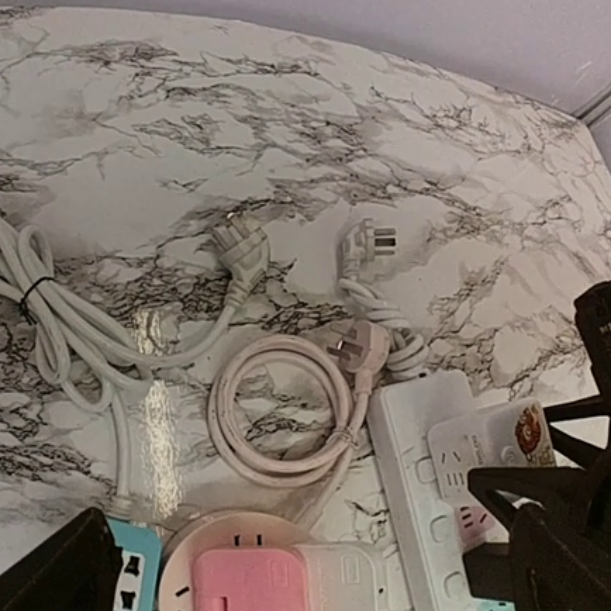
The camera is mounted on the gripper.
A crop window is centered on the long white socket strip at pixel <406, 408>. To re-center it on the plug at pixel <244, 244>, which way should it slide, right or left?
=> Left
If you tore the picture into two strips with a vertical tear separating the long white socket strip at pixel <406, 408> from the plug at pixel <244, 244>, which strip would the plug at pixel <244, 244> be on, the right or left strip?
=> Left
